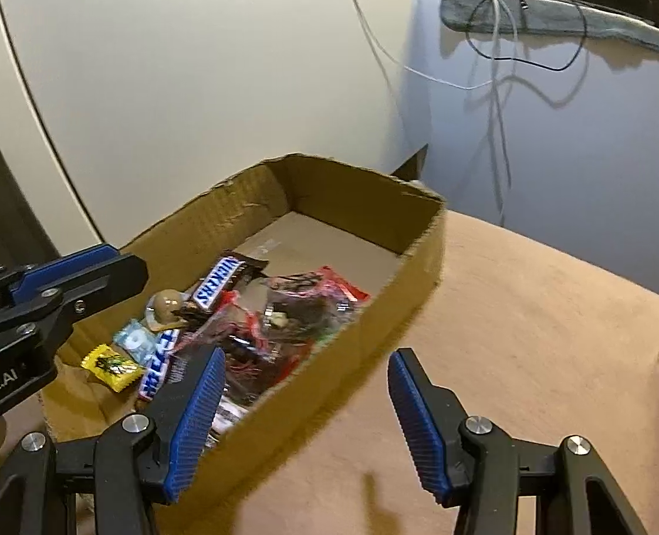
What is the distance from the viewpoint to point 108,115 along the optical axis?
0.238 m

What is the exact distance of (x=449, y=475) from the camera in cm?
6.4

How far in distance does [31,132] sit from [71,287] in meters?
0.178

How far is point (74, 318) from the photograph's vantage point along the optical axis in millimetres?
108

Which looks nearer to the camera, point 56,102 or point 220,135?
point 56,102

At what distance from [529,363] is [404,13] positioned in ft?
1.869

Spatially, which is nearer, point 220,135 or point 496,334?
point 496,334

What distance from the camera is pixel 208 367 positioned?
3.93 inches

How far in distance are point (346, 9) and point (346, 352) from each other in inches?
17.66

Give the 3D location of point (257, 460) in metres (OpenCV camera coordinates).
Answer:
(-0.034, 0.097, 0.160)

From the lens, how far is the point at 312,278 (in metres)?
0.220

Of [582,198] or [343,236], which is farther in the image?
[582,198]

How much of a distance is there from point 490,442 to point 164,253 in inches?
10.06

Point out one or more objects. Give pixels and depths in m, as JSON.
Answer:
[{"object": "plain brown cardboard box", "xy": [419, 266], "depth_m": 0.202}, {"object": "pale blue sweet", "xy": [134, 341], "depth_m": 0.231}]

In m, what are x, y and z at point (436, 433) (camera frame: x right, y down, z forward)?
(0.026, 0.039, 0.075)

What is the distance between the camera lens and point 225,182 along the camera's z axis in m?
0.284

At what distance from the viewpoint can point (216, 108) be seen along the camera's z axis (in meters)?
0.322

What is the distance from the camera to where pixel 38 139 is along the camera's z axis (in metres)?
0.193
